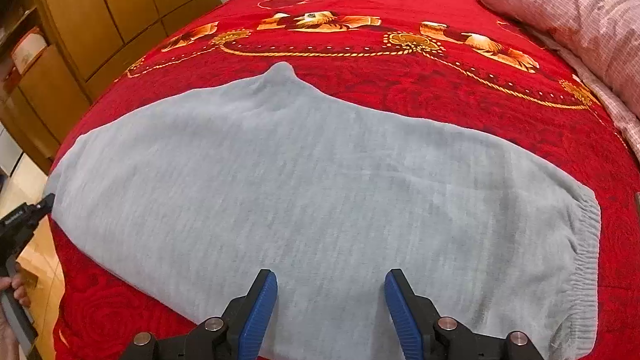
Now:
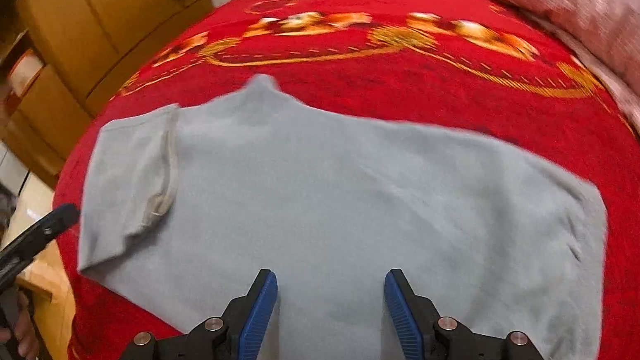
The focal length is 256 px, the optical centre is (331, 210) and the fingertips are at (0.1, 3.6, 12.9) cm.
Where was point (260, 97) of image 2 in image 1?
[278, 83]
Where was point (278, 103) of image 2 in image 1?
[296, 90]
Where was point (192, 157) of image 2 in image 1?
[205, 137]
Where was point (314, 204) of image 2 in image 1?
[331, 187]
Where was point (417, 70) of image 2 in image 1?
[428, 73]
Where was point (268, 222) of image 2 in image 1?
[281, 203]
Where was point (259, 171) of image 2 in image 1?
[275, 154]
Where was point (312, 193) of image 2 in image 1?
[329, 176]
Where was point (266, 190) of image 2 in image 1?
[281, 172]
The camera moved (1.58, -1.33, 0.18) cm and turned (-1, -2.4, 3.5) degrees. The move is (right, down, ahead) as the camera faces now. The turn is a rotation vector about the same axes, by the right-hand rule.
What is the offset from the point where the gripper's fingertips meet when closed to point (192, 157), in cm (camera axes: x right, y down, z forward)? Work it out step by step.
Match in image 1: (205, 137)
Lens distortion: too large to triangulate
Depth by eye ≈ 19.1 cm
Right of the camera ≈ -11.8 cm
Down from the camera ≈ -4.5 cm
Offset = (right, down, depth) - fingertips = (-11.8, -4.5, 19.1) - (0.1, 3.6, 12.9) = (-11.9, -8.1, 6.2) cm
Would the fingertips close on that exact spot? no
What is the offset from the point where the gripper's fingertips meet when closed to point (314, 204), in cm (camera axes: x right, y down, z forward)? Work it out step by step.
Match in image 1: (331, 187)
Lens distortion: small
Without the rotation = (331, 187) rotated by (1, 2.4, -3.5) degrees = (340, 182)
Shift in x = 340 - 314 = 26 px
Pixels from centre = 340 - 331 = 9 px
Depth = (focal length × move right - pixels from centre × move ahead) / shift = (256 × 1.58 - 9 × 0.18) / 26 = (404.48 - 1.62) / 26 = 402.86 / 26 = 15.5 cm
Right of the camera = (x - centre x) × depth / focal length = (314 - 331) × 15.5 / 256 = -1.0 cm
Down from the camera = (y - centre y) × depth / focal length = (204 - 210) × 15.5 / 256 = -0.4 cm
Offset = (right, down, depth) - fingertips = (-1.0, -0.4, 15.5) - (0.1, 3.6, 12.9) = (-1.1, -4.0, 2.6) cm
Would the fingertips close on that exact spot? no
